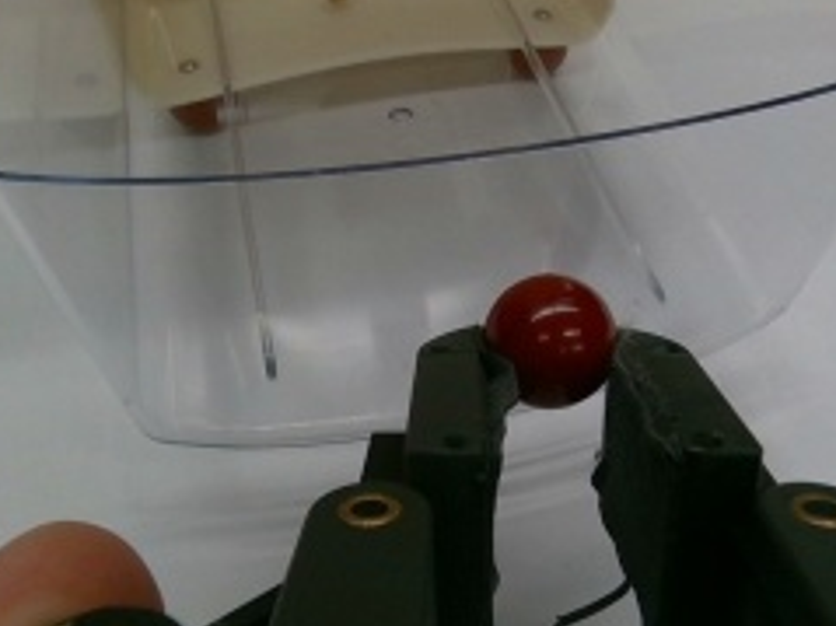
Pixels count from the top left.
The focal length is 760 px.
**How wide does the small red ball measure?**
1.5 cm.

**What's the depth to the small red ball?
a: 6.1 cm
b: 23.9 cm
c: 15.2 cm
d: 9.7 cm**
d: 9.7 cm

